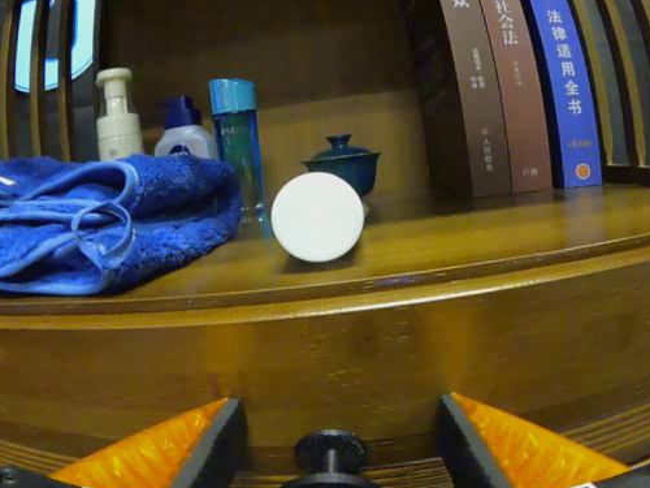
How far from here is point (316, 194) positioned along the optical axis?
6.76 inches

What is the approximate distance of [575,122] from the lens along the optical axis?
294mm

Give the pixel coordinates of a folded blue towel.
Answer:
(72, 224)

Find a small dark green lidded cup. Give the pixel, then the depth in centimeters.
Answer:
[342, 163], 36.1 centimeters

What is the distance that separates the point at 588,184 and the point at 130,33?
1.790 feet

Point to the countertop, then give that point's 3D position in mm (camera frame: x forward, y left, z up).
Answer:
(540,233), at (170, -94, 5)

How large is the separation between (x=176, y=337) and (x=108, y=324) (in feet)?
0.096

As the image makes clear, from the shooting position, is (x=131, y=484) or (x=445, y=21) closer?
(x=131, y=484)

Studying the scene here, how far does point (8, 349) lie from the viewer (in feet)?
0.463

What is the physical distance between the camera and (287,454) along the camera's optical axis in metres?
0.143

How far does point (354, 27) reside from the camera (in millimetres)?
435

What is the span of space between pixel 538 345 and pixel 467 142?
227mm

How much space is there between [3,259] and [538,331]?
0.740 ft

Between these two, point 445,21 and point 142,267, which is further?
point 445,21

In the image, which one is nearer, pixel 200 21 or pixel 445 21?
pixel 445 21

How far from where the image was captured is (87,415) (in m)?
0.145

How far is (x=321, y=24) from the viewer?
434 millimetres

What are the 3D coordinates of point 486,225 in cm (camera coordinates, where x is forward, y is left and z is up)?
(20.4, -8.1, 1.0)

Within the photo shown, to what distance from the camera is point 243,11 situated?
431 mm

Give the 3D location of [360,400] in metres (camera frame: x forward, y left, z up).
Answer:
(0.138, -0.012, -0.062)
